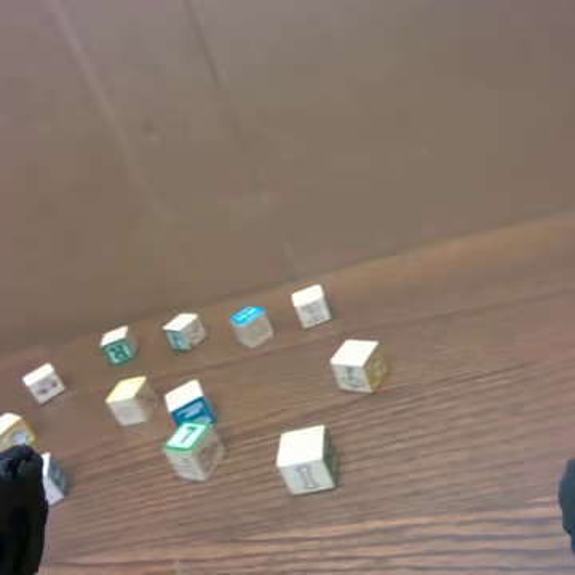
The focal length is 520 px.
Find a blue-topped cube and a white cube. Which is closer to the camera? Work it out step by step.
Blue-topped cube: pixel (251, 325), depth ≈ 52.9 cm
White cube: pixel (307, 457), depth ≈ 32.7 cm
Comparison: 32.7 < 52.9
Closer to the camera: white cube
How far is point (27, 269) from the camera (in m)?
0.727
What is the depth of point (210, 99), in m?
0.577
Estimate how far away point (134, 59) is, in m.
0.567
